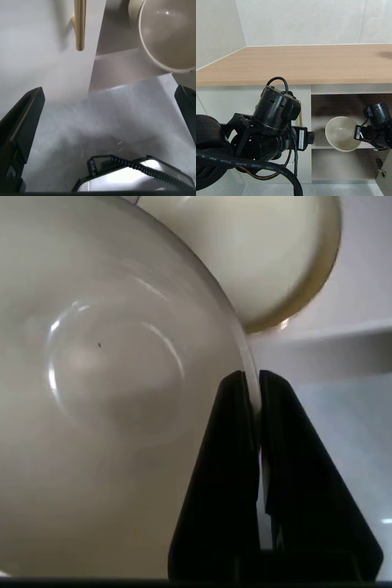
How far does the spot at (0,289) lie from the point of view of this shot? -> That's 17cm.
How long would a straight line from the spot at (86,318) to the spot at (0,289) be? -> Approximately 4cm.
Distance of the spot at (84,538) from the lens? -> 18cm, roughly.
What is the depth value of the spot at (364,285)? -> Maybe 25cm.
Guess how far the spot at (86,318) is from the lens. -> It's 19cm away.
Need depth of the spot at (84,401) from the camera. -> 20cm.
How far from the camera would you say the spot at (25,315) is? -> It's 18cm away.
Report the depth value at the spot at (127,437). -> It's 20cm away.
